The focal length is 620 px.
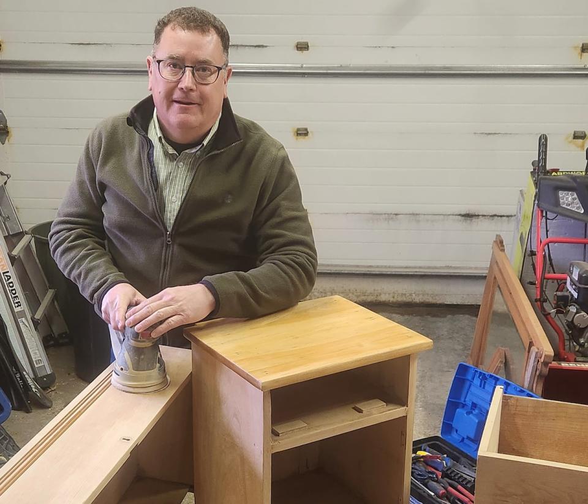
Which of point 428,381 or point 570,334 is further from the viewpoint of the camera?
point 428,381

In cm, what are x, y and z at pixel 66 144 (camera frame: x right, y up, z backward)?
(-147, 69, -400)

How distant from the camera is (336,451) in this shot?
192cm

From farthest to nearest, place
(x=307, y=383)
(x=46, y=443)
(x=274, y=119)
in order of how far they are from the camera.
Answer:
(x=274, y=119) → (x=307, y=383) → (x=46, y=443)

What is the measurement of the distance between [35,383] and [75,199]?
1.62 metres

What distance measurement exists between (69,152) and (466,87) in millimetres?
2597

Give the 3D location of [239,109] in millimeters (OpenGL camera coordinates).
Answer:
(-357, 925, -4020)

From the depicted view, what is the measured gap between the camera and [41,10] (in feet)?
12.5

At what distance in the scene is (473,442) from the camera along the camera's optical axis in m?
2.28

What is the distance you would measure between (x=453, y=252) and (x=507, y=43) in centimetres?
139

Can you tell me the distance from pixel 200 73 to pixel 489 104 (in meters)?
2.83

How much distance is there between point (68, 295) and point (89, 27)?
5.61 ft

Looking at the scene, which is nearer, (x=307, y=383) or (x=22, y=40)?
(x=307, y=383)

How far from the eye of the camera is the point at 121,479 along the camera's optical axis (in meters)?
1.76

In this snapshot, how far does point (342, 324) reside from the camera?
5.26ft

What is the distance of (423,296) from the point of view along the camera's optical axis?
4406mm

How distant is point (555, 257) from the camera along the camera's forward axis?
8.77 feet

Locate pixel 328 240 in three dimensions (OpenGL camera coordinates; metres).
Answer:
(0.24, 0.08, -4.26)

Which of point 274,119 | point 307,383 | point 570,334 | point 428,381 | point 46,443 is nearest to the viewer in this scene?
point 46,443

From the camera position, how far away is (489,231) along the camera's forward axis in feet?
13.8

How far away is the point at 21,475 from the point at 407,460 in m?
0.92

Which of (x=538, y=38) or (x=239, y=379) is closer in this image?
(x=239, y=379)

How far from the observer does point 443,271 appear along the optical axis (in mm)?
4309
